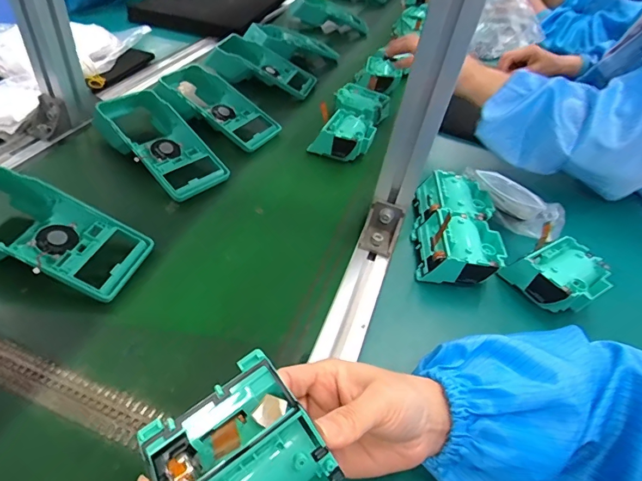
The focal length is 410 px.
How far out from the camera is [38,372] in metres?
0.306

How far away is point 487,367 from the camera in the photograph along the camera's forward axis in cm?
28.6

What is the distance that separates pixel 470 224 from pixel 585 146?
18.1cm

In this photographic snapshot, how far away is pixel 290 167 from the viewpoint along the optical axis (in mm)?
555

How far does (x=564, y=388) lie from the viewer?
0.266 metres

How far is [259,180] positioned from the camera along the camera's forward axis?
52.9 cm

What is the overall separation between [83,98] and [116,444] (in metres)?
0.458

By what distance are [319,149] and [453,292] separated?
0.269 metres

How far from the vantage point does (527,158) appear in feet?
1.784

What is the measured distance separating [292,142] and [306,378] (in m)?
0.433

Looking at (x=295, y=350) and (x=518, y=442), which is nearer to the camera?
(x=518, y=442)

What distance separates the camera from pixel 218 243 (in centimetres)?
42.8

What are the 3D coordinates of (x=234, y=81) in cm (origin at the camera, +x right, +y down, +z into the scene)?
(-15.0, -27.5, 71.1)

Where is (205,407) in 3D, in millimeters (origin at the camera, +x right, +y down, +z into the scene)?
(-58, 83, 202)

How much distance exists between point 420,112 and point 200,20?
63.8cm

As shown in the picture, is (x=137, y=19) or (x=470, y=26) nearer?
(x=470, y=26)

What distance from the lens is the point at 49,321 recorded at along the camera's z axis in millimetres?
339

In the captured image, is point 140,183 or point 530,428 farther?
point 140,183

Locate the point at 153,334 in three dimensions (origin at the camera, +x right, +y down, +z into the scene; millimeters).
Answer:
(-143, 80, 346)

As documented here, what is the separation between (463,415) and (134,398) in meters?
0.231

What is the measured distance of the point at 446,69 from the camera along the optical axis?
35.5 cm

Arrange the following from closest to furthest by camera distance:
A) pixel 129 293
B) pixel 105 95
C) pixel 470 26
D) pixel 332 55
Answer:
pixel 470 26 < pixel 129 293 < pixel 105 95 < pixel 332 55

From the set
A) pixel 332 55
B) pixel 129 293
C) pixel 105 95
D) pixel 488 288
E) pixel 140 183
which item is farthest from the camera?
pixel 332 55
